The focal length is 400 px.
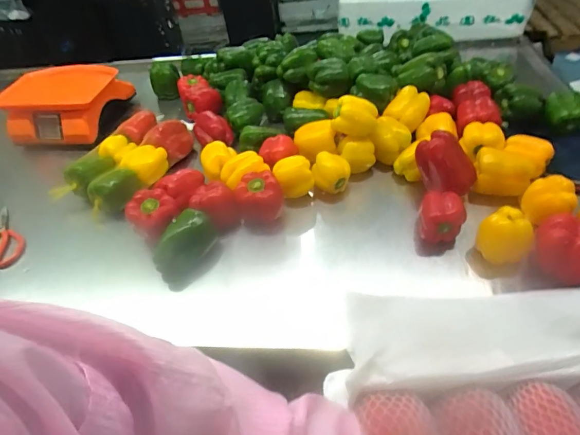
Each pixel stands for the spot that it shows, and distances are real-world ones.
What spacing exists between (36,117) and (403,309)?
991mm

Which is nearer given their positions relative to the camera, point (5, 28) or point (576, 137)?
point (576, 137)

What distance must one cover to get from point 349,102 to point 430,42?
31.6cm

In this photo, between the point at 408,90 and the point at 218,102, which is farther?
the point at 218,102

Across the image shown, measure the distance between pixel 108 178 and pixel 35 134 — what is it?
0.377 meters

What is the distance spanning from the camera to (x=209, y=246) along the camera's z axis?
0.758 meters

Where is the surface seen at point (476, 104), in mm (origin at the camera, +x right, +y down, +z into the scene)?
(398, -241, 860)

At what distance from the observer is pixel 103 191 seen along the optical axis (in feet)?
2.659

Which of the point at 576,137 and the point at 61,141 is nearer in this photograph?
the point at 576,137

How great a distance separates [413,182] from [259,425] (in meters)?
0.643

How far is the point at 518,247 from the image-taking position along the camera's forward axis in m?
0.656

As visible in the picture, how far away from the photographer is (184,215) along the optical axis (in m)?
0.733

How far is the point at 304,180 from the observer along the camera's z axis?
2.637 feet

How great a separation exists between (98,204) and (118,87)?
0.431 m

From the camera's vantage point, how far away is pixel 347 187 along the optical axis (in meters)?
0.840

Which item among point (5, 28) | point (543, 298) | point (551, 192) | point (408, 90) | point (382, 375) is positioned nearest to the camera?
point (382, 375)

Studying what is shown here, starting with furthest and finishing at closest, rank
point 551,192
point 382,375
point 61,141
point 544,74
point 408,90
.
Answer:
1. point 544,74
2. point 61,141
3. point 408,90
4. point 551,192
5. point 382,375

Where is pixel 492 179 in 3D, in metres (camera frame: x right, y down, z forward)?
(0.379, -0.071, 0.757)

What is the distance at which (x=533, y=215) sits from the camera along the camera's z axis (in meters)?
0.699

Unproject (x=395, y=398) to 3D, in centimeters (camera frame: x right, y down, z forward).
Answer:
(12.4, 21.3, 47.5)

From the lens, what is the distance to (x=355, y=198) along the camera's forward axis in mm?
824

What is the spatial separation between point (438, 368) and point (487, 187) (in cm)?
41.2

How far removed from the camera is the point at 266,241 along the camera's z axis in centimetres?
77.5
